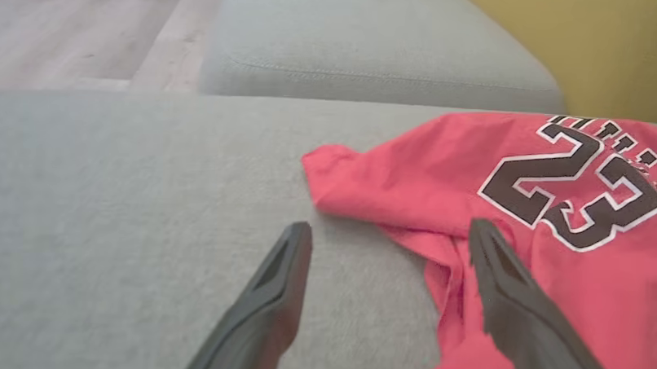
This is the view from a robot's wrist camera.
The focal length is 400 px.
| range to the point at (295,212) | 24.4 cm |
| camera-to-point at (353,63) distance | 54.2 cm |
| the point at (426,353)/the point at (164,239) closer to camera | the point at (426,353) |
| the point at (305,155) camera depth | 27.0 cm |
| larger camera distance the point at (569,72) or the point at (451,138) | the point at (569,72) |
